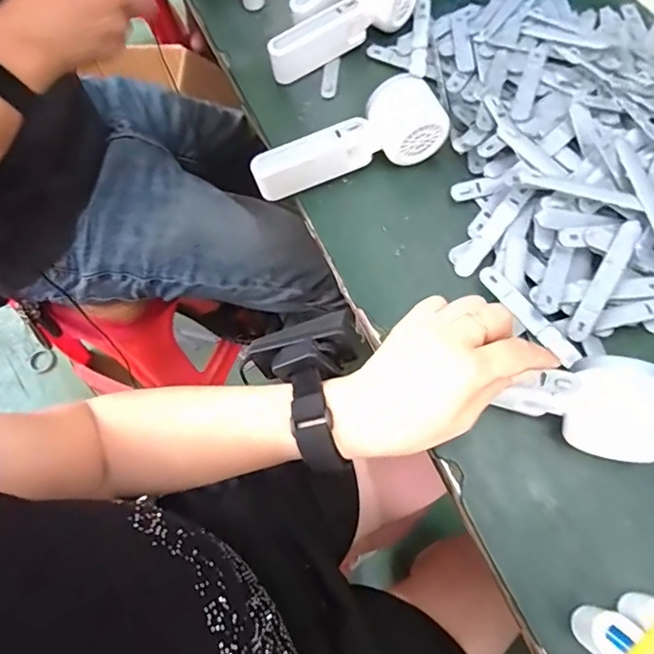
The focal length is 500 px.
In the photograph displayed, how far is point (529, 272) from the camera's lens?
39.5cm

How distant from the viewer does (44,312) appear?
0.70 metres

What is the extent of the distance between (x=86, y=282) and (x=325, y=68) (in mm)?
387

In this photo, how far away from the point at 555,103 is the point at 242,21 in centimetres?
35.0

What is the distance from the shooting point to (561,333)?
37.3cm

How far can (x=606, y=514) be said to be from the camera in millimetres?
339

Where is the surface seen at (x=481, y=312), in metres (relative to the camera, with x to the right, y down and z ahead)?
(0.094, -0.009, 0.307)

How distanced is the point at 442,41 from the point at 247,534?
506mm

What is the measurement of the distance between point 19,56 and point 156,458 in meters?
0.35

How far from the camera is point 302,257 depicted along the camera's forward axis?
624mm

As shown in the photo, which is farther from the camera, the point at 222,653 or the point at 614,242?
the point at 614,242

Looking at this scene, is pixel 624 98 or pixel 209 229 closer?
pixel 624 98

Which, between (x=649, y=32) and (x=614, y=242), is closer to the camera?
(x=614, y=242)

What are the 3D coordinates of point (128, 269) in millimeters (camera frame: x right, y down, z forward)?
(-247, -72, 620)

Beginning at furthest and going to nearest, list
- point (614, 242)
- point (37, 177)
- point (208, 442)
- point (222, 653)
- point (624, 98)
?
point (37, 177) > point (624, 98) > point (614, 242) > point (208, 442) > point (222, 653)

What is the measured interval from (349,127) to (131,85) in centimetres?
51.2

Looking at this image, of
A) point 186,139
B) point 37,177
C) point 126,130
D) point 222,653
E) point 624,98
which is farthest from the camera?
point 186,139

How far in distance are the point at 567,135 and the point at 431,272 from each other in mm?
154

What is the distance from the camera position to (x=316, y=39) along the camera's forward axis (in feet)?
1.56

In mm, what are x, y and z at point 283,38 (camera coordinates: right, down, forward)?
(-41, -275, 470)

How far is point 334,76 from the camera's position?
1.636 ft

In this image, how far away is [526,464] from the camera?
1.151ft

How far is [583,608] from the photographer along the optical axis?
31.4 centimetres
